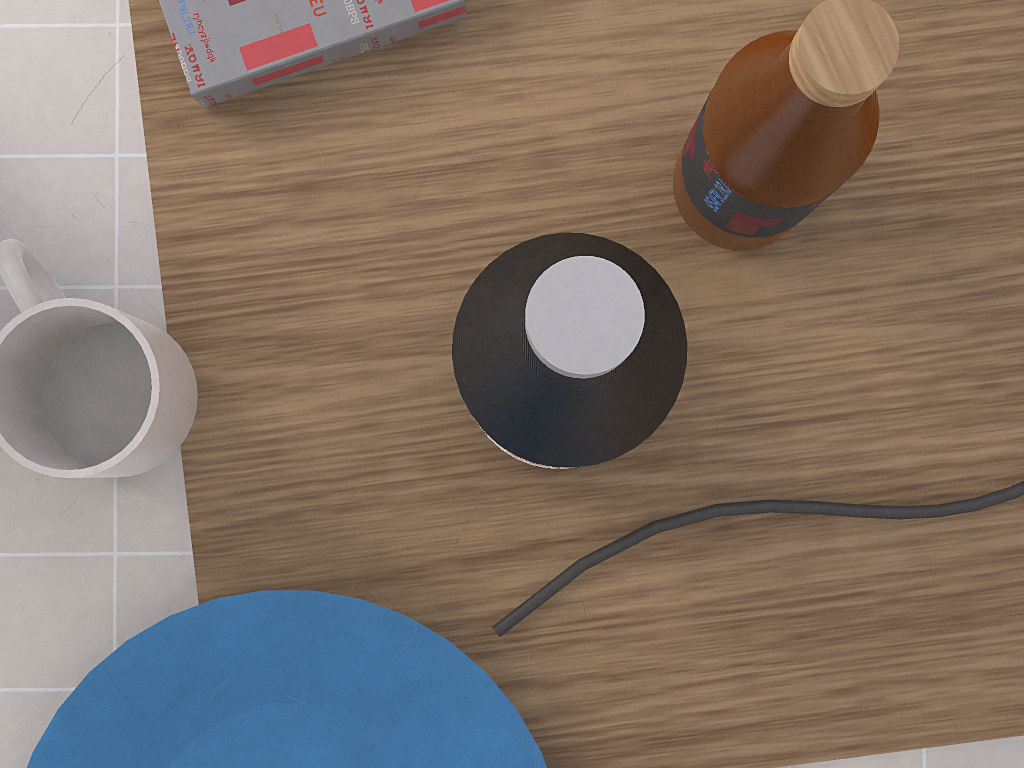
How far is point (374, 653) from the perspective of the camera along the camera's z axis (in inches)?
27.03

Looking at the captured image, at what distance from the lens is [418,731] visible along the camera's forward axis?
2.273 ft

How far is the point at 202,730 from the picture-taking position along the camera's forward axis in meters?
0.696

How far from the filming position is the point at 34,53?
718 mm

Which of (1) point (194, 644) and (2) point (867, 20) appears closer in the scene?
(2) point (867, 20)

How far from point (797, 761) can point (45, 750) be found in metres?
0.319

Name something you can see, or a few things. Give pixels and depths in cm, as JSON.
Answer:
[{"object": "bottle", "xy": [785, 125], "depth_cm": 53.6}]

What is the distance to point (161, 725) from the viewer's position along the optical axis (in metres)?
0.692

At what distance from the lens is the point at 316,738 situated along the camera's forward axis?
69.6 centimetres

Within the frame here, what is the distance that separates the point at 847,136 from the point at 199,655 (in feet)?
1.133

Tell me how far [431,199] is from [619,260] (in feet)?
0.726

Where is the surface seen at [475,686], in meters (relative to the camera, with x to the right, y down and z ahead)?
(-0.015, 0.127, 0.679)

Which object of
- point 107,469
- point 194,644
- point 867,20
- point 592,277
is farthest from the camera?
point 194,644

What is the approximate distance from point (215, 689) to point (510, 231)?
0.771 ft

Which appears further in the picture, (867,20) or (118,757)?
(118,757)

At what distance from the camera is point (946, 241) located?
711mm

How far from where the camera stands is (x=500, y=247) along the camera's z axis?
712 millimetres

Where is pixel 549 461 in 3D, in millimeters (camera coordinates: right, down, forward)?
(12, 25, 518)
